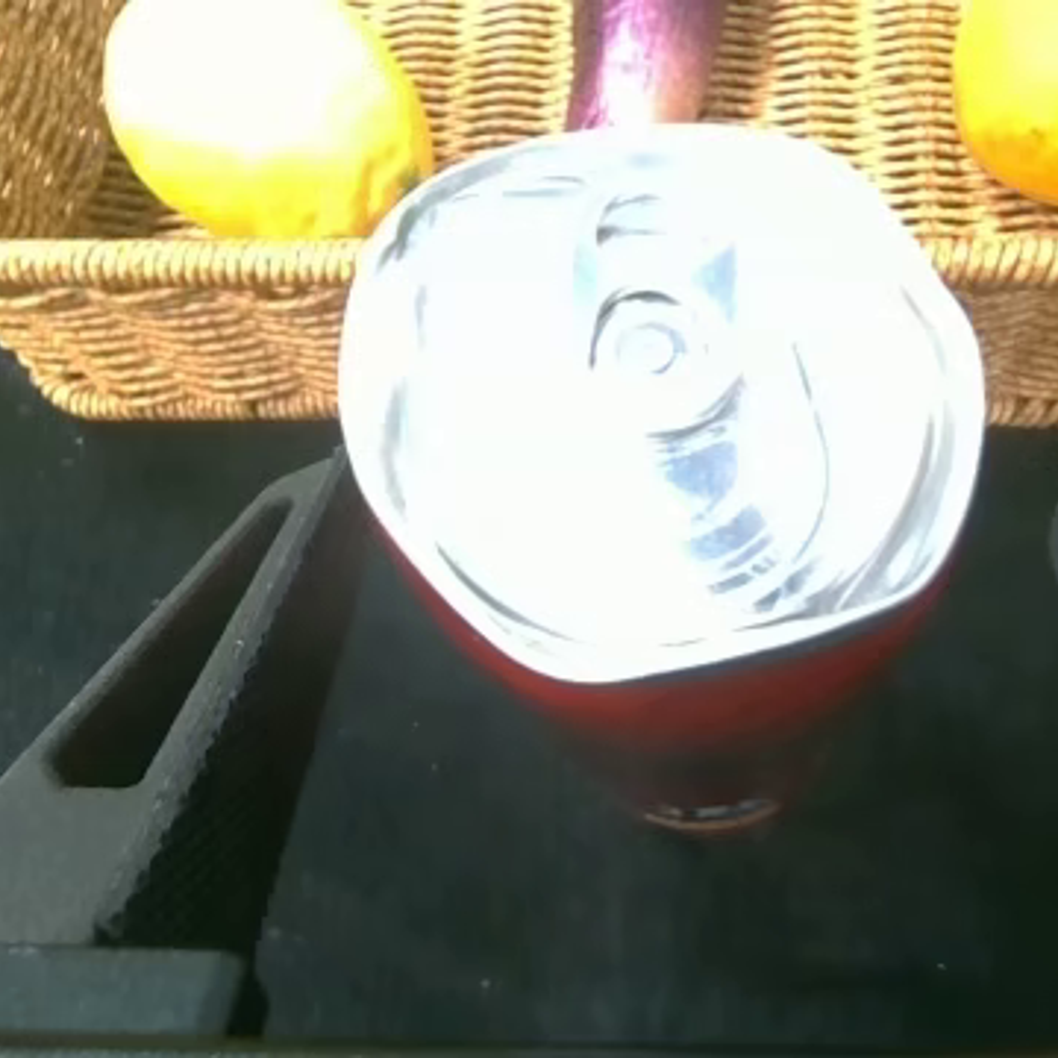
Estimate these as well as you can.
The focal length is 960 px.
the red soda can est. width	5 cm
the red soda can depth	8 cm
